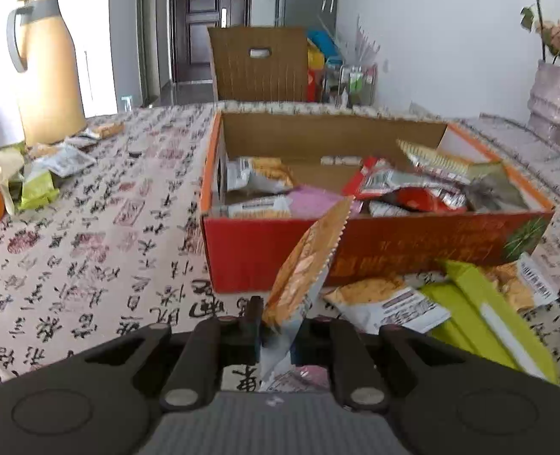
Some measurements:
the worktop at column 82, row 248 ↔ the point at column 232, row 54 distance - 100.0 centimetres
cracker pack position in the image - column 308, row 265
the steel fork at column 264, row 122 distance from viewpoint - Not in view
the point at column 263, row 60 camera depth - 107.3 centimetres
